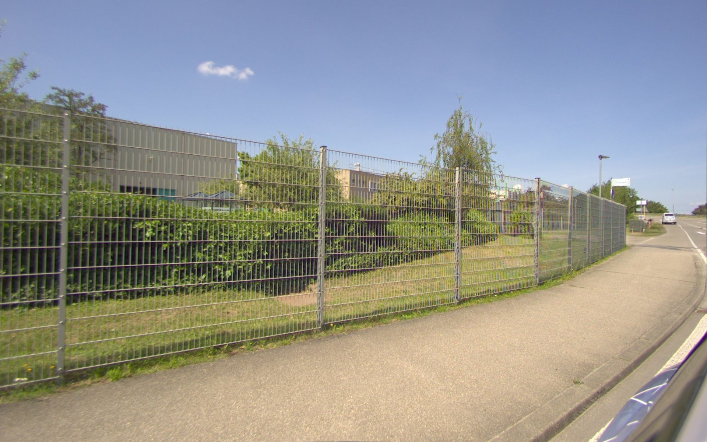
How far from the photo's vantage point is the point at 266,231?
629cm

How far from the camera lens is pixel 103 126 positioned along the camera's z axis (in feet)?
123

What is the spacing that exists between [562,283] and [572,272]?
1846 millimetres

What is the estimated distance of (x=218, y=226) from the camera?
19.7 feet

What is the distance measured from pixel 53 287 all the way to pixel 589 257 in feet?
41.0

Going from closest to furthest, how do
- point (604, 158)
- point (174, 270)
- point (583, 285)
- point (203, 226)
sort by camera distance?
point (174, 270), point (203, 226), point (583, 285), point (604, 158)

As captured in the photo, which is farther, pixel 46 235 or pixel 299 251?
pixel 299 251

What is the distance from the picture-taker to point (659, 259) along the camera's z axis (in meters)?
12.6

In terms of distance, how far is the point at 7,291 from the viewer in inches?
172

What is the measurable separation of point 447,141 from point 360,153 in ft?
60.3

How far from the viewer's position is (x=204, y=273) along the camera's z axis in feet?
18.3

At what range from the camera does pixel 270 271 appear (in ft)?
20.6

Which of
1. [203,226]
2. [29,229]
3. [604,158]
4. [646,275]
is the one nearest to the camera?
[29,229]

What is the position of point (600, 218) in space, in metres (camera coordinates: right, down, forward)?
(8.15, 0.06, 11.83)

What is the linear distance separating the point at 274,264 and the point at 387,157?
295 cm

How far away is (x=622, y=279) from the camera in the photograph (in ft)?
27.0

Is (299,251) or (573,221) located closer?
(299,251)

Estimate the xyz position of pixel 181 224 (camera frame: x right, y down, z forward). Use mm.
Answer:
(-2517, 118, 5497)

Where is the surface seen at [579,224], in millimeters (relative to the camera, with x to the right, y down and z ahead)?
(5954, 181, 9421)

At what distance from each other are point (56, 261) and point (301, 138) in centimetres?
1042

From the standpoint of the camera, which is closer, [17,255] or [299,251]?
[17,255]

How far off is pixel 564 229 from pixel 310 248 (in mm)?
5842

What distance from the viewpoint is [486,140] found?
2345cm
